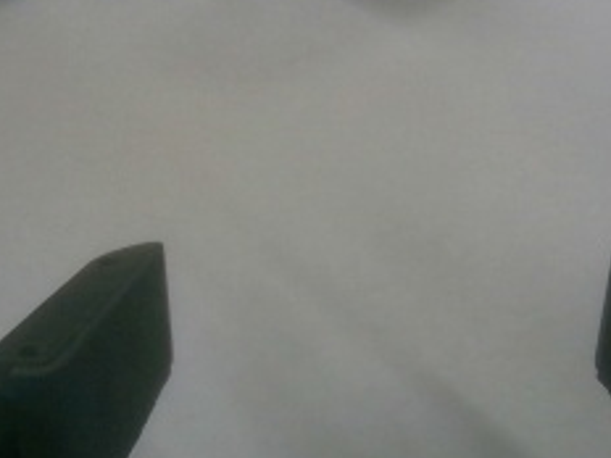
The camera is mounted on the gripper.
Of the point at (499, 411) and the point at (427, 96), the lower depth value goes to the point at (499, 411).
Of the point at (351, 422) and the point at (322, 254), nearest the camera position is the point at (351, 422).
